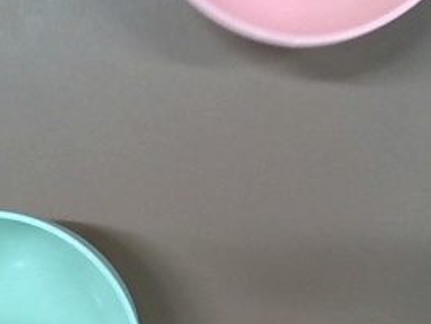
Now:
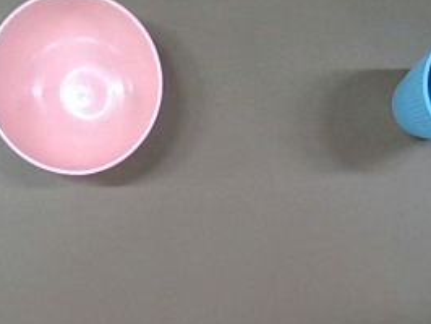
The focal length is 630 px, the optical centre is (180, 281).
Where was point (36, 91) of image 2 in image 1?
out of view
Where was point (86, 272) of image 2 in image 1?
[244, 223]
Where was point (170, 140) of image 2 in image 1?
out of view
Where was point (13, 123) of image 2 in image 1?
out of view
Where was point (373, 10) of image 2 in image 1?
out of view
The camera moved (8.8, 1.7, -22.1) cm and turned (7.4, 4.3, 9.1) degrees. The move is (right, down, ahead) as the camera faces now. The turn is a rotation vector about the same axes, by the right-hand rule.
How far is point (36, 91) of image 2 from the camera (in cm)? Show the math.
Same point in image 1: out of view, so can't triangulate
Depth ≈ 50.3 cm
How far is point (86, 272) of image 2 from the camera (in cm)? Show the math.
Same point in image 1: (244, 223)
Lens distortion: small
Corrected for the turn = (244, 223) rotated by (-7.4, -4.3, -9.1) degrees = (193, 299)
Shift in x = 193 - 86 = 107 px
Pixels from centre = 193 - 180 = 13 px
Depth = (focal length · move right - pixels from centre · move ahead) / shift = (630 · 8.8 - 13 · (-22.1)) / 107 = (5544 - (-287.3)) / 107 = 5831.3 / 107 = 54.5 cm
